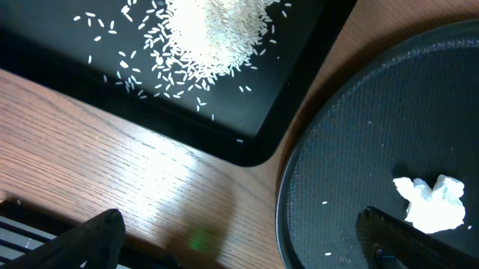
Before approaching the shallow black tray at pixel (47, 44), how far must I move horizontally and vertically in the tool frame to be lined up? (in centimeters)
left: 16.1 centimeters; up: 5.2 centimeters

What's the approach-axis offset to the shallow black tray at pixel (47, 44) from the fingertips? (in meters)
around 0.142 meters

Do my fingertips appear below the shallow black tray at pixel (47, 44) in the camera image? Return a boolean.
true

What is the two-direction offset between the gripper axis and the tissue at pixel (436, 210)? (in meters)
right: 0.204 meters; down: 0.108 meters

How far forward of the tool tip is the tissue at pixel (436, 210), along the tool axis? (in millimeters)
around 120 millimeters

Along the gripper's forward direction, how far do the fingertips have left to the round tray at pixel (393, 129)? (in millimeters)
around 152 millimeters

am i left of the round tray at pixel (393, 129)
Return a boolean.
true

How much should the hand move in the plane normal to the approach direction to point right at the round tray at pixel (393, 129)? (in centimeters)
right: 15.5 centimeters; down: 3.1 centimeters

